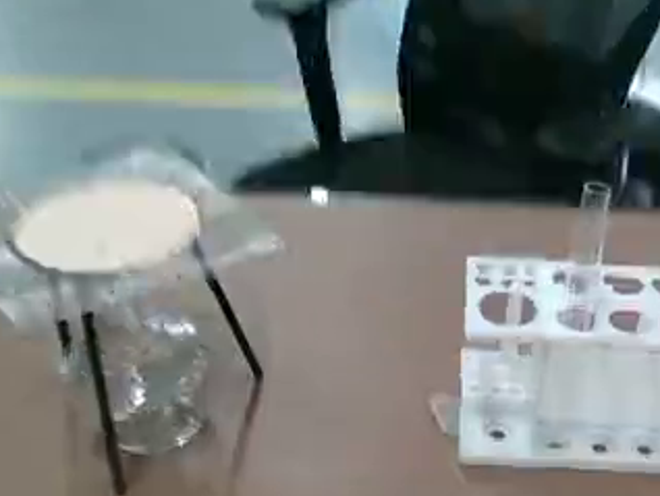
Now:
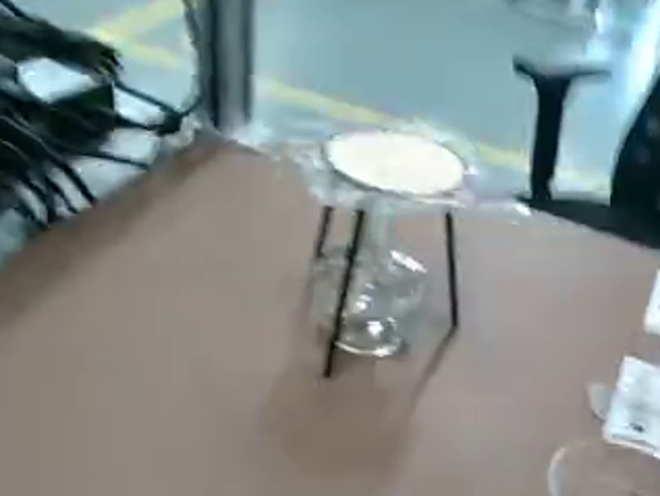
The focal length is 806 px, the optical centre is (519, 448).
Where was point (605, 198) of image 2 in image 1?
[398, 123]
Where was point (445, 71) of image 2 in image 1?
[193, 17]
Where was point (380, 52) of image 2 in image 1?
[114, 13]
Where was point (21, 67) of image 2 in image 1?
out of view
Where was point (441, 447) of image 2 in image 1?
out of view
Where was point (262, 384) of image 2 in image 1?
out of view
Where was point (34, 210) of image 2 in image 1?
out of view
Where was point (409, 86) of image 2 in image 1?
[159, 44]
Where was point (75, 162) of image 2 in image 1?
out of view
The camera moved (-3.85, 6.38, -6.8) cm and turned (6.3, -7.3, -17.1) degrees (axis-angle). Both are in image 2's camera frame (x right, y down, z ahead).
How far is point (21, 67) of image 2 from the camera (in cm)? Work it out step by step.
Same point in image 1: out of view, so can't triangulate
Estimated depth ≈ 63.2 cm
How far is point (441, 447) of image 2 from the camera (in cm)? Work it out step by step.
Same point in image 1: out of view, so can't triangulate
Estimated depth ≈ 50.1 cm
